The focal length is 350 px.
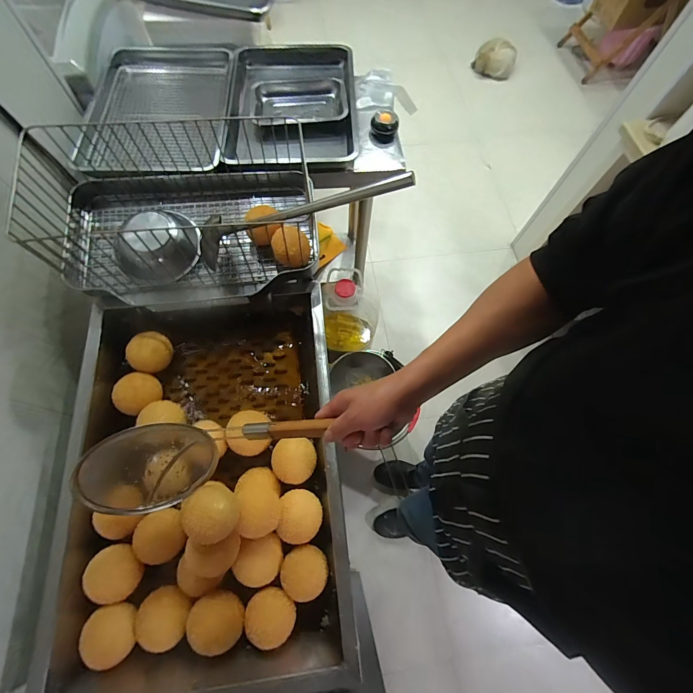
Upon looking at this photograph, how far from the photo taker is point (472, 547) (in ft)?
1.528

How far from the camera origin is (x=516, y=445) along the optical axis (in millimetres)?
368

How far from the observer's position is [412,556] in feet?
3.977

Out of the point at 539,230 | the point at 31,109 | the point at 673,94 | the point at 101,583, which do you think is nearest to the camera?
the point at 101,583

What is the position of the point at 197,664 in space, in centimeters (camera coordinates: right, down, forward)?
(-23.6, 50.5, 54.8)

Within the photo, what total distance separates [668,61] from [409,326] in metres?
1.104

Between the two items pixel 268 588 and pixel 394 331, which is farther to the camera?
pixel 394 331

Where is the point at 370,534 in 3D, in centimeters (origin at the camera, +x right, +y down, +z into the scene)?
(8.5, 67.4, 123.5)

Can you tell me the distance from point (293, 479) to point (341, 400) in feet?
0.942

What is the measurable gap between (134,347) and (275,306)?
30.2cm

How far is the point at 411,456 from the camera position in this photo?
131.0 cm

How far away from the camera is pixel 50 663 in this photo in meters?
0.541

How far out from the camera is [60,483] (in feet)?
2.174

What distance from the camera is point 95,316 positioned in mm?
744

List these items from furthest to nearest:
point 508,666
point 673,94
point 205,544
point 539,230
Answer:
point 539,230 → point 508,666 → point 673,94 → point 205,544

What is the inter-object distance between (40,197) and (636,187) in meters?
0.860

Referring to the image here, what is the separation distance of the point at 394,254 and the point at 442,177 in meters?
0.643

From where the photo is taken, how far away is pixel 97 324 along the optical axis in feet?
2.441

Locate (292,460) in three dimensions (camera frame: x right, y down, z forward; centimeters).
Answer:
(-10.0, 21.2, 64.1)

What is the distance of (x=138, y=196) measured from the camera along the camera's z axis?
0.778m

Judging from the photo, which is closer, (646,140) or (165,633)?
(165,633)

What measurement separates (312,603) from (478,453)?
410 mm

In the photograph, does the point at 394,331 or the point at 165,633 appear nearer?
the point at 165,633
